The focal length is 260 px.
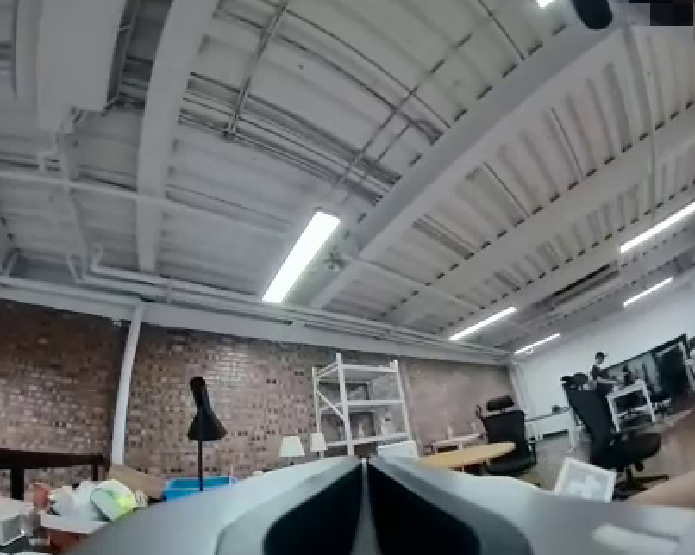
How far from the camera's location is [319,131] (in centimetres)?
187.1

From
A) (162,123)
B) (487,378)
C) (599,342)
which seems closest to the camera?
(162,123)

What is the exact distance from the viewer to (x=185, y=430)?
2055mm

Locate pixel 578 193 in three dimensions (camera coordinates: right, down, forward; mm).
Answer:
(2498, -1040, 2317)

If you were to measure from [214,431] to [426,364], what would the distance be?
441.3 centimetres

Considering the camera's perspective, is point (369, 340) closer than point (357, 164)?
No

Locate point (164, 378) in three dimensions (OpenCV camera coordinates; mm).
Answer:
(-1895, 958, 2239)

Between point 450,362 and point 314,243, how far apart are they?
435.1cm

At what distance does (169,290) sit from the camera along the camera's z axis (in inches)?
93.45

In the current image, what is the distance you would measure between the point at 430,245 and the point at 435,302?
3.051 ft

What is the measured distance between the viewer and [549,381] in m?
4.26

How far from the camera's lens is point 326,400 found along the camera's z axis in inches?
109.47

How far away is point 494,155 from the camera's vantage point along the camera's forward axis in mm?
2136

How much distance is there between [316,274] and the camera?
3.11 m

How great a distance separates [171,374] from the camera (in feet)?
7.53

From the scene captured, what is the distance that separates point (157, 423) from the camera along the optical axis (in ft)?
6.41

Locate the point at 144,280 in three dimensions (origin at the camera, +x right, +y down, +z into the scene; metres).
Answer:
(-2.000, -0.050, 2.246)

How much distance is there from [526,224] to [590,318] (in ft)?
10.99

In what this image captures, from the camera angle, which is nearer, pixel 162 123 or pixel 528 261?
pixel 162 123

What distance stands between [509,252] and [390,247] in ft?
4.78

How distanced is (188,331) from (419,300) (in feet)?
10.08

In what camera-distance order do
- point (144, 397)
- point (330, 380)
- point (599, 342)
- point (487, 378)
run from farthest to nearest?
1. point (487, 378)
2. point (599, 342)
3. point (330, 380)
4. point (144, 397)

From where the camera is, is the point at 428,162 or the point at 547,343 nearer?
the point at 428,162
